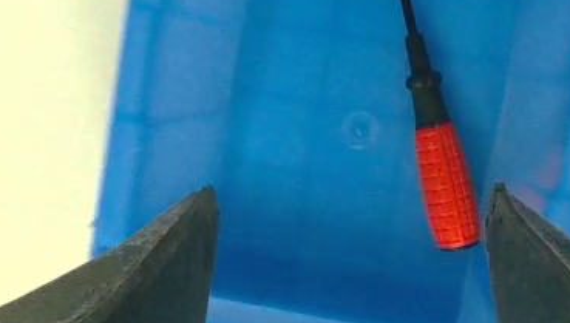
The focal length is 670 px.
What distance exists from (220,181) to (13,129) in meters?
0.106

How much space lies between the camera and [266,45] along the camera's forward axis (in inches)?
12.11

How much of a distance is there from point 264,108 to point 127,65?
0.107 metres

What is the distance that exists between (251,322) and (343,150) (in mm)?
89

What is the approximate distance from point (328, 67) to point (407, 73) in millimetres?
36

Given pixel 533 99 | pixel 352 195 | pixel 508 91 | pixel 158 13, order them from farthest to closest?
pixel 352 195
pixel 508 91
pixel 533 99
pixel 158 13

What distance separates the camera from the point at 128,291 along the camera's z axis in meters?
0.095

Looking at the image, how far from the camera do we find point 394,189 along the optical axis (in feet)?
1.009

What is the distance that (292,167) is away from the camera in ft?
1.028

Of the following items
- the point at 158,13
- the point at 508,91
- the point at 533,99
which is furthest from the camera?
the point at 508,91

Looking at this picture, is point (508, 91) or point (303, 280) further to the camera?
point (303, 280)

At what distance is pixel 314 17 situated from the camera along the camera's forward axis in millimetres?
303

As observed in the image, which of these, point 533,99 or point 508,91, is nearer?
point 533,99

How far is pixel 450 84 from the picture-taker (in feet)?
0.975

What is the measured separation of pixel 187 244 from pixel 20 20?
246 mm

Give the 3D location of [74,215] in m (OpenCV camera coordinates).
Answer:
(-0.100, 0.026, 0.337)

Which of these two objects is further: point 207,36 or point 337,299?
point 337,299

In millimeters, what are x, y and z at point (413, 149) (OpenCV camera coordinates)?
(60, -6, 304)

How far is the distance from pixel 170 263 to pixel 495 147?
0.714ft

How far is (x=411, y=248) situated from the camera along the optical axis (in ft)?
1.016

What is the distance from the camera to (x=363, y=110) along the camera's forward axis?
30.5cm

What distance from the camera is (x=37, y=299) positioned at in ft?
0.305

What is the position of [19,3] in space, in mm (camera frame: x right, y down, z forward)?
(-125, -75, 328)
